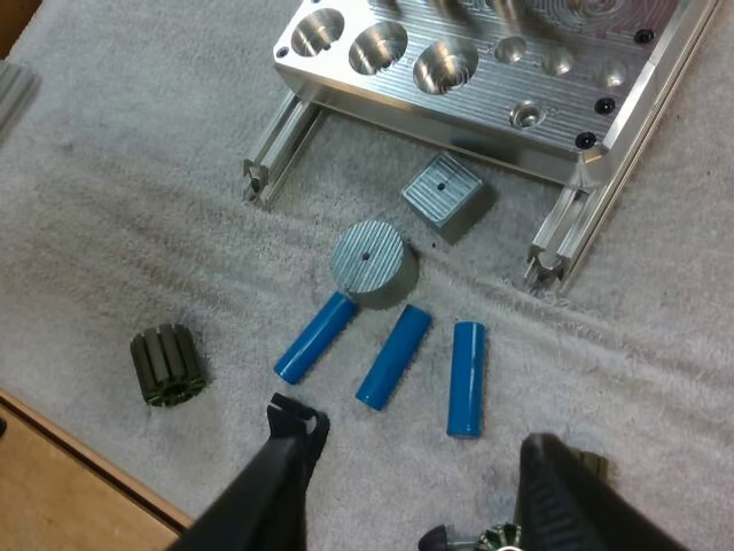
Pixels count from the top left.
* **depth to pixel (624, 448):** 36.0cm
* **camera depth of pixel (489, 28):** 42.0cm
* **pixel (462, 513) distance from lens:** 37.8cm
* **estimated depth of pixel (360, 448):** 41.4cm
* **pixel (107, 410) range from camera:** 49.6cm
